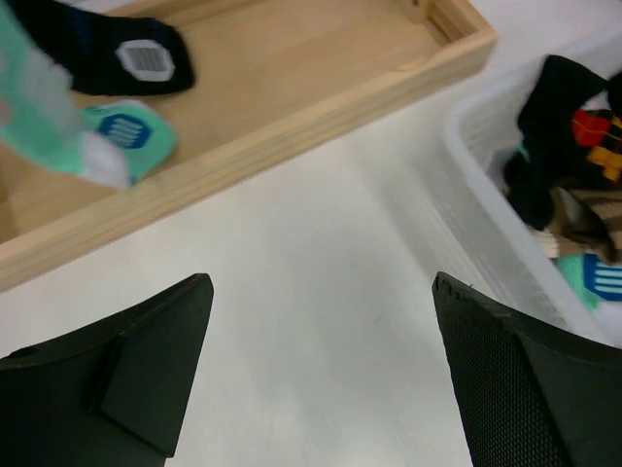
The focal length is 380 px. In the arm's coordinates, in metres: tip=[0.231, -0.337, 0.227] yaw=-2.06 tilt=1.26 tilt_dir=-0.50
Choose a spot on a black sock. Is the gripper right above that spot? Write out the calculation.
Black sock: pixel (113, 55)
Spot straight below the gripper: (318, 342)
Offset right in the picture: about -0.204 m
Offset up in the picture: about 0.266 m
Picture right, in the arm's axes = (cos(yaw), sin(yaw)) = (cos(-2.06), sin(-2.06)) = (-0.470, -0.883)
Picture up, in the arm's axes = (-sin(yaw), cos(yaw)) = (0.883, -0.470)
Move = offset right * picture right + offset up * picture up = -0.204 * (-0.470, -0.883) + 0.266 * (0.883, -0.470) = (0.331, 0.055) m
Goal = tip + move = (0.231, -0.337) + (0.331, 0.055) = (0.562, -0.282) m
Distance to move = sqrt(0.331^2 + 0.055^2) = 0.336 m
Lined up (within 0.02 m)? 0.336 >= 0.02, so no
